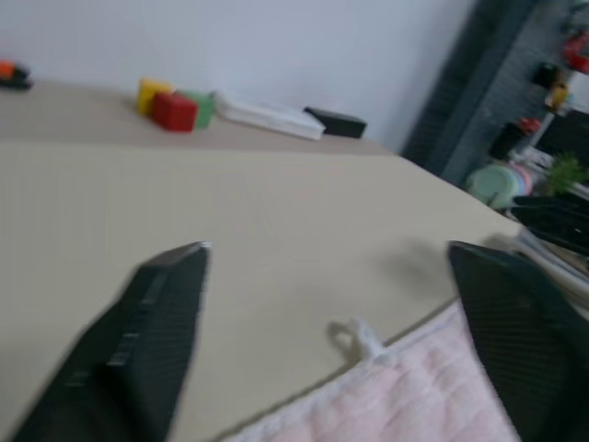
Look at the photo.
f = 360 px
Is the gap between the camera and the surface at (453,378) smaller than 0.51 meters?

Yes.

Out of the surface at (496,293) and the surface at (490,81), which is closer in?

The surface at (496,293).

How far is the surface at (496,354) located from the surface at (453,378)?

0.178 meters.

Work out whether the surface at (159,268) or the surface at (456,245) is the more distant one.

The surface at (456,245).

Could you estimate how far the surface at (168,264) is from the camera?

0.079 meters.

I'm checking: the surface at (496,354) further than 0.18 meters from the camera?

No.

The surface at (490,81) and the surface at (496,293): distance?

1.139 meters.

